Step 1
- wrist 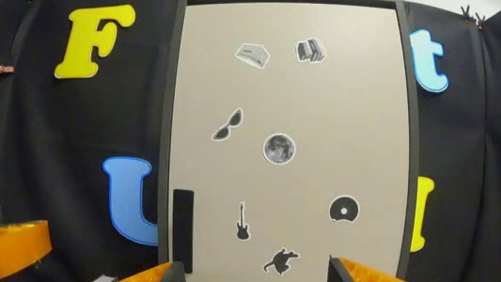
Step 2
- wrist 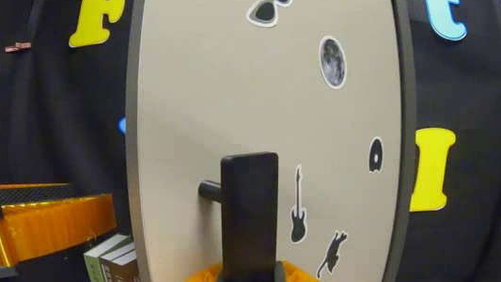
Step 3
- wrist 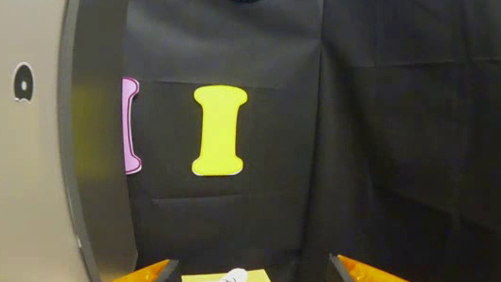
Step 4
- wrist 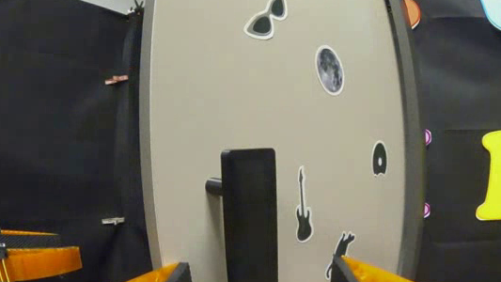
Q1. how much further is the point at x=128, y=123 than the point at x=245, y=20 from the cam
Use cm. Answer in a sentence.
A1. The distance from the camera to the point at x=128, y=123 exceeds that to the point at x=245, y=20 by 111.3 centimetres.

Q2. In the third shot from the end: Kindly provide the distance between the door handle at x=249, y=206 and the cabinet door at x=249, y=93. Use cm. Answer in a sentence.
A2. The actual distance between the door handle at x=249, y=206 and the cabinet door at x=249, y=93 is close to 7.6 centimetres.

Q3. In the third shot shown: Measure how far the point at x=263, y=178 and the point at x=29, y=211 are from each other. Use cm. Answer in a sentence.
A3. From the point at x=263, y=178 to the point at x=29, y=211 it is 78.3 centimetres.

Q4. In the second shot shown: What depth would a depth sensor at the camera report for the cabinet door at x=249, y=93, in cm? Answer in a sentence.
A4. Relative to the camera, the cabinet door at x=249, y=93 sits at a depth of 17.0 centimetres.

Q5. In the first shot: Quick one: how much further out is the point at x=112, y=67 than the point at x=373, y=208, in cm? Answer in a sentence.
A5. The point at x=112, y=67 is farther from the camera than the point at x=373, y=208 by 49.6 centimetres.

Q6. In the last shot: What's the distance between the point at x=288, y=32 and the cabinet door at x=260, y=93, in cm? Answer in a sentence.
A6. The segment joining the point at x=288, y=32 and the cabinet door at x=260, y=93 has a length of 6.7 centimetres.

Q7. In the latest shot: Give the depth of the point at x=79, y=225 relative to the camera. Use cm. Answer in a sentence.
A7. The estimated depth of the point at x=79, y=225 from the camera is 112.4 centimetres.

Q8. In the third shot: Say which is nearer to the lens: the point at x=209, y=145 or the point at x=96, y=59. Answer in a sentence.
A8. The point at x=209, y=145 and the point at x=96, y=59 differ in depth, and the closer of them is the point at x=96, y=59.

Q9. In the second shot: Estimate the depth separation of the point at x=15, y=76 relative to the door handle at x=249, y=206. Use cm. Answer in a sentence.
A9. The depth offset of the point at x=15, y=76 relative to the door handle at x=249, y=206 is 77.5 centimetres.

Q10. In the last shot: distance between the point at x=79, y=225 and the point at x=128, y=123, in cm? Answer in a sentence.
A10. Between the point at x=79, y=225 and the point at x=128, y=123, the distance is 57.2 centimetres.

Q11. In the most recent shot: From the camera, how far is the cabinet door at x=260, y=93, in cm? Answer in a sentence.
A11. The range from the camera to the cabinet door at x=260, y=93 is 18.6 centimetres.

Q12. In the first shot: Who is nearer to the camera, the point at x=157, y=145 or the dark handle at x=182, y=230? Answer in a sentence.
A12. Of the dark handle at x=182, y=230 and the point at x=157, y=145, the one nearer the lens is the dark handle at x=182, y=230.

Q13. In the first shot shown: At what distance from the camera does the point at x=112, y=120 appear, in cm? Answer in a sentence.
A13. The point at x=112, y=120 has a depth from the camera of 87.3 centimetres.

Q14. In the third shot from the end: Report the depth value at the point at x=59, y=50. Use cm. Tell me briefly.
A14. The point at x=59, y=50 sits 92.3 centimetres from the camera.

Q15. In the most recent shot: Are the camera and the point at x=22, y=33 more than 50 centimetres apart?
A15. Yes.

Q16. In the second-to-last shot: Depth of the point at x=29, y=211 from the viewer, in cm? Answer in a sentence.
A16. In camera coordinates, the point at x=29, y=211 has a depth of 22.8 centimetres.

